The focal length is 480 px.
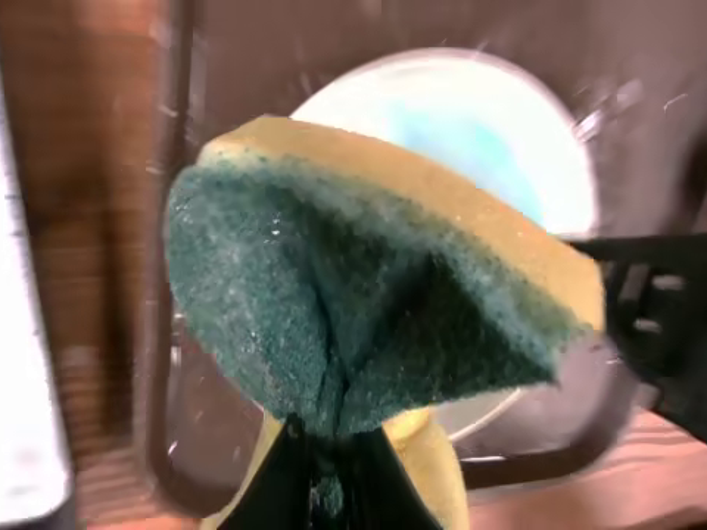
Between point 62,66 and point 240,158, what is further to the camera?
point 62,66

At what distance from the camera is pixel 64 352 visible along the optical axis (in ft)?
0.62

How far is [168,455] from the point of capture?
0.713 feet

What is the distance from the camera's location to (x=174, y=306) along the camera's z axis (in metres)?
0.20

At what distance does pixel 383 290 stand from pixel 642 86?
0.24 metres

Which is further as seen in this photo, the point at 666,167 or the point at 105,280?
the point at 666,167

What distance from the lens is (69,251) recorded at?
178 mm

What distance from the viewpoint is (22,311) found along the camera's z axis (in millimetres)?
176

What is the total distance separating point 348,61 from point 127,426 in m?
0.18

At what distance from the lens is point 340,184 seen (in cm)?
8.2

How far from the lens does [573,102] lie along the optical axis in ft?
0.78

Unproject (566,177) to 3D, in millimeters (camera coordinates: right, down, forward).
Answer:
(109, -45, 248)

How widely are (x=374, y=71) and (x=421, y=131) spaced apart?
0.03 m

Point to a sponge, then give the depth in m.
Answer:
(364, 280), 0.079 m

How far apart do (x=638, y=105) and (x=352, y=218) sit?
0.24 m

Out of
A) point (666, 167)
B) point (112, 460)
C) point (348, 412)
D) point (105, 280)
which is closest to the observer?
point (348, 412)

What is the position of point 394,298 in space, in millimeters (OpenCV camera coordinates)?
(6, 5, 78)

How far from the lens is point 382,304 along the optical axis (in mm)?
78
